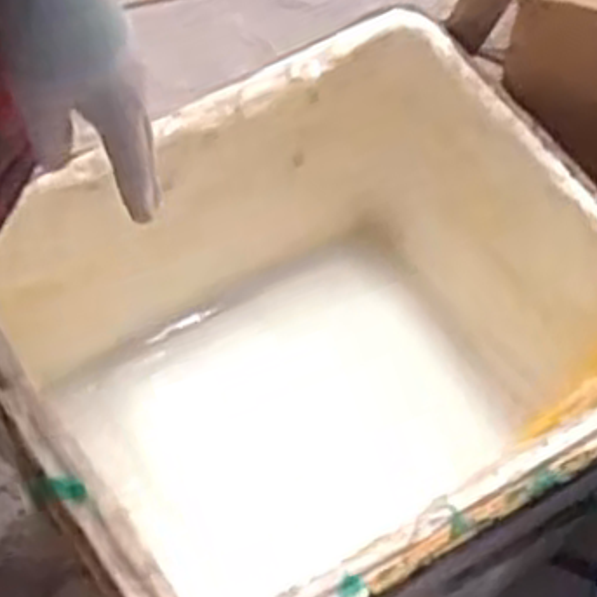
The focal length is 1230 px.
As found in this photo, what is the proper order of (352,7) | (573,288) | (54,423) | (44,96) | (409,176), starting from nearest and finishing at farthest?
(44,96), (54,423), (573,288), (409,176), (352,7)

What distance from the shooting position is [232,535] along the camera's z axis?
1017 mm

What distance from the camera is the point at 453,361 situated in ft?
3.373

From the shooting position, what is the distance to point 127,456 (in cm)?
101.6

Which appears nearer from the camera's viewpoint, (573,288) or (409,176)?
(573,288)

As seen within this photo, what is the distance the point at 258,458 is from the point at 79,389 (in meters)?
0.159

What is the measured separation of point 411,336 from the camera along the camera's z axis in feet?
3.392

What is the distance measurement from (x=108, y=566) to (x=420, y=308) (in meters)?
0.398

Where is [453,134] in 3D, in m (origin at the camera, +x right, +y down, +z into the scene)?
(0.119, -0.124, 0.973)

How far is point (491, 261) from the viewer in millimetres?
988

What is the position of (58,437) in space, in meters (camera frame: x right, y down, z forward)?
(-0.150, 0.087, 0.766)

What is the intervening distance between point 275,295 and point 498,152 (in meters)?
0.231

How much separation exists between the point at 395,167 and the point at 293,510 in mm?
292

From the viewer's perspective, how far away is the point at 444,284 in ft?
3.372

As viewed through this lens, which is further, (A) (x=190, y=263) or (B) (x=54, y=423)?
(A) (x=190, y=263)

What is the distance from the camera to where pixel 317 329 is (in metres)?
1.043

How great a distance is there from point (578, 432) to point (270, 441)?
0.324 m

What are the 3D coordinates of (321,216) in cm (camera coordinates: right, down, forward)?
(1.8, -6.5, 102.3)

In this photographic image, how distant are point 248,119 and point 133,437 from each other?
279mm

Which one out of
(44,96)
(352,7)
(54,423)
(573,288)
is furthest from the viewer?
(352,7)

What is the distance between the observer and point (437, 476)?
3.325 feet

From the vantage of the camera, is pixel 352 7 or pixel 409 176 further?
pixel 352 7

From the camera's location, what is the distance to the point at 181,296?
3.381ft
